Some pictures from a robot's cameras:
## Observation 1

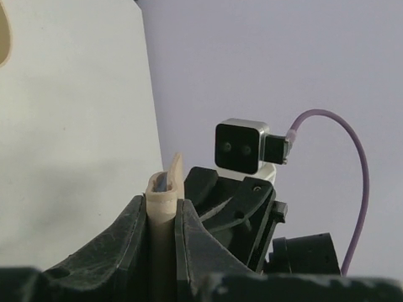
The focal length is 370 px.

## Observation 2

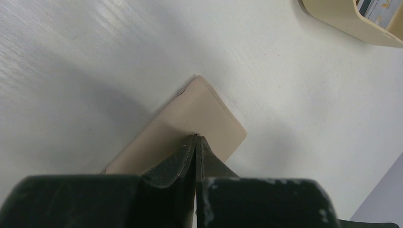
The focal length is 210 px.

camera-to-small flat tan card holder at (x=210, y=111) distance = 157 millimeters.
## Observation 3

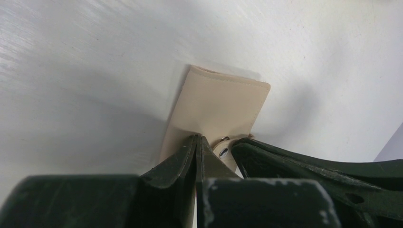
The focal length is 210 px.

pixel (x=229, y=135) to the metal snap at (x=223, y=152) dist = 16 millimeters.
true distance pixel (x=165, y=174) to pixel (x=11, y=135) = 78 millimeters.
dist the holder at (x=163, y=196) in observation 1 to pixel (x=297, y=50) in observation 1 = 752 millimeters.
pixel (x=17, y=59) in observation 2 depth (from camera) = 92 millimeters.
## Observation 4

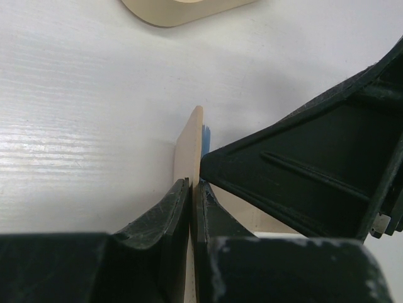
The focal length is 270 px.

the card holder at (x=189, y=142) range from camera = 161 millimeters.
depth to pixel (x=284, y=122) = 120 millimeters.
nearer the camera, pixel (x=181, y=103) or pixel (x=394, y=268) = Pixel (x=181, y=103).
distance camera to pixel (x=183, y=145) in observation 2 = 118 millimeters.
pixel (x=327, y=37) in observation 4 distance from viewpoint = 345 millimeters.
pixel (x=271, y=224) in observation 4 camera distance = 255 millimeters.
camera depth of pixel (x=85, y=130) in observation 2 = 119 millimeters.
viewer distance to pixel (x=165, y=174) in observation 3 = 78 millimeters.
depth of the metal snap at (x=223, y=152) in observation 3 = 175 millimeters.
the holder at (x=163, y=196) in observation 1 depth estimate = 120 millimeters.
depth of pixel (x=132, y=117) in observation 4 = 207 millimeters.
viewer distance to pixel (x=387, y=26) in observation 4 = 431 millimeters.
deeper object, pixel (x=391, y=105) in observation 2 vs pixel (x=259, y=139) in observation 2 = Pixel (x=391, y=105) in observation 2.
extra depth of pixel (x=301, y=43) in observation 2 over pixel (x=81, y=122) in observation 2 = 69 millimeters.
